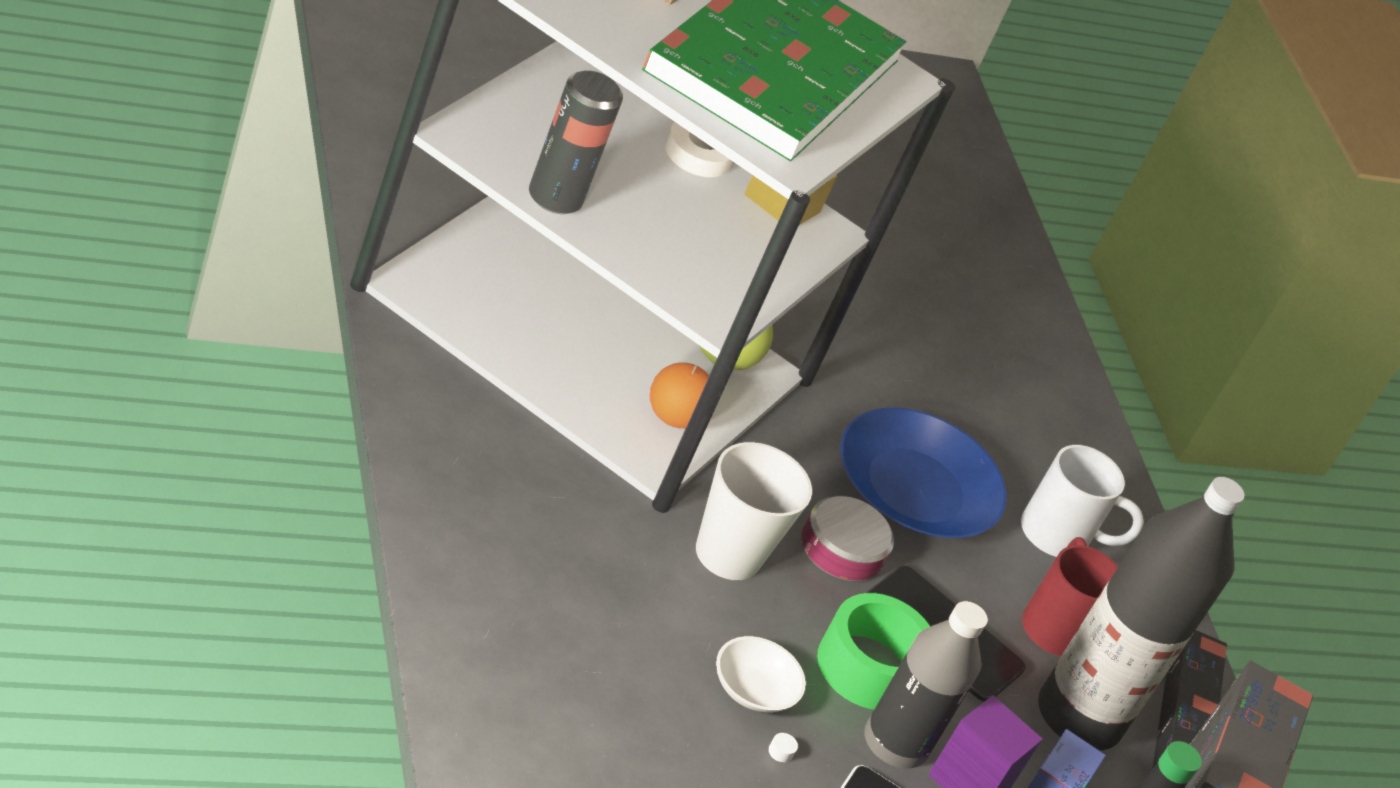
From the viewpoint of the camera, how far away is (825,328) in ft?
8.500

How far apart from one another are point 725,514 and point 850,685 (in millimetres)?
192

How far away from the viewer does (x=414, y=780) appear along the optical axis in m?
2.123

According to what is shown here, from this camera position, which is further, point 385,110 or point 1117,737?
point 385,110

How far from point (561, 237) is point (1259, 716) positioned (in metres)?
0.752

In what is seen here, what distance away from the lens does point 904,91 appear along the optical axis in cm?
236.6

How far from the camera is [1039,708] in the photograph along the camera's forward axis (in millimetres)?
2415

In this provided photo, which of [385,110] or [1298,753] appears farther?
[1298,753]

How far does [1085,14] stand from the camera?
4588 millimetres

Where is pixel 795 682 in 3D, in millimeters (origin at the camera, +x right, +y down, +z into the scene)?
(86, 259, 2316)

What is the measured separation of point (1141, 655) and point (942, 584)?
9.87 inches

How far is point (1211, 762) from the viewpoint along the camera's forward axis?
213.8cm

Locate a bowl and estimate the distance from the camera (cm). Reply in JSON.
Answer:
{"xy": [760, 674], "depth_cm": 232.6}

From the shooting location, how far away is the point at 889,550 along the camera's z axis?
2.456 metres

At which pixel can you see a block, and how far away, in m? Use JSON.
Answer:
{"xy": [986, 749], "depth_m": 2.253}

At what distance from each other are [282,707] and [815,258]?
0.872 metres

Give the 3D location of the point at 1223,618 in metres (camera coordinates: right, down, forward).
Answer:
(0.716, 0.307, 3.532)

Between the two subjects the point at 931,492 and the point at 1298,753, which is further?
the point at 1298,753

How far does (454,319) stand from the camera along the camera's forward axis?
2.530 metres
